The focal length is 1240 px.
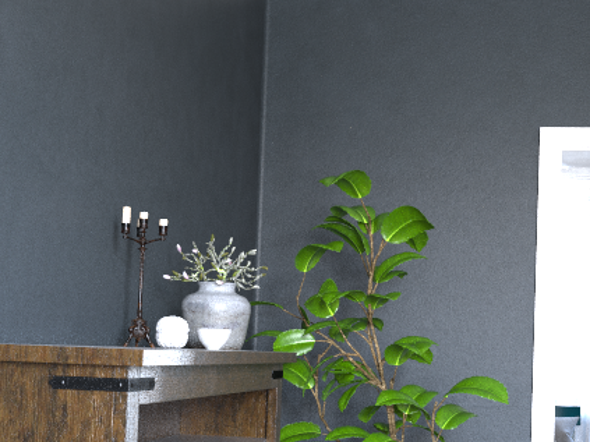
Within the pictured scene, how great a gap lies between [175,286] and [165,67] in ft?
2.71

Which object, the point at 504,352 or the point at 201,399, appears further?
the point at 504,352

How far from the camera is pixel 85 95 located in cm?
376

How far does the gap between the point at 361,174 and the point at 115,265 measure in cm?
125

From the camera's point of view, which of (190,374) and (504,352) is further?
(504,352)

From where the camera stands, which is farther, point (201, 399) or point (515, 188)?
point (515, 188)

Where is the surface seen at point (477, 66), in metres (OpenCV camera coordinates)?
(0.88, -0.75, 6.01)

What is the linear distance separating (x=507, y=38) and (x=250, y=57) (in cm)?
124

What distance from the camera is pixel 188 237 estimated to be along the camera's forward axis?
193 inches

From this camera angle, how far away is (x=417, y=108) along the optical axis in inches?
238

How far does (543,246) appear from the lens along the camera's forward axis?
5823 mm

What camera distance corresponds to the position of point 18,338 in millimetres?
3280

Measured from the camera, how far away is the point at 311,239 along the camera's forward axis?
6.07 m

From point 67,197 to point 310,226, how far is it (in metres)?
2.57

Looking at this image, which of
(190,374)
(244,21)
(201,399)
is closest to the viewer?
(190,374)

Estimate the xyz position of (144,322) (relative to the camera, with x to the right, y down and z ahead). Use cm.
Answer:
(-47, 32, 385)

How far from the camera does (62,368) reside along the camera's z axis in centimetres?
288

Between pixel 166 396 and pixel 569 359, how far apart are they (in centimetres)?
755

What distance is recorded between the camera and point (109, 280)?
3.99m

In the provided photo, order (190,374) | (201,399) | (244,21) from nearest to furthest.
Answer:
(190,374) → (201,399) → (244,21)

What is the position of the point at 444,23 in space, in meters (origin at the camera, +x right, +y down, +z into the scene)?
(0.73, -0.96, 6.06)

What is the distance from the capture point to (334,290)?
479cm

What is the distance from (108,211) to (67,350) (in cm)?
118
